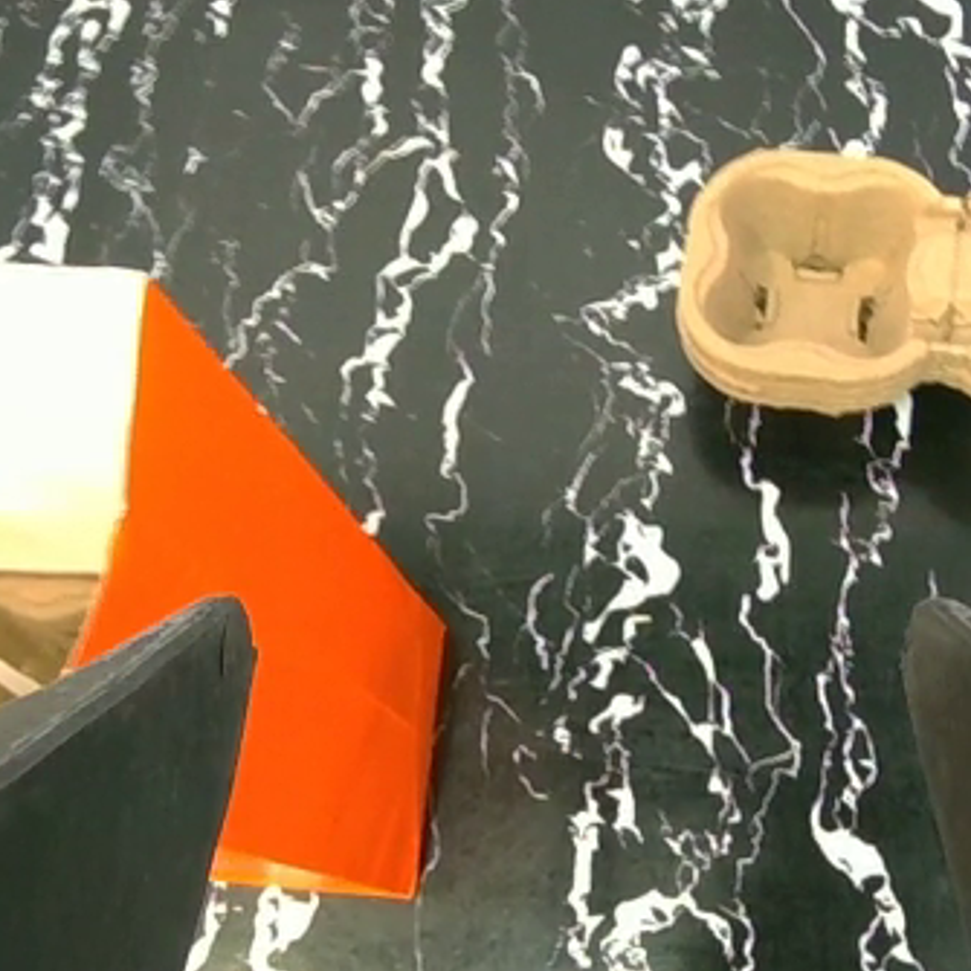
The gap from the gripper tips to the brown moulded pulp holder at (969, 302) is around thirteen inches.
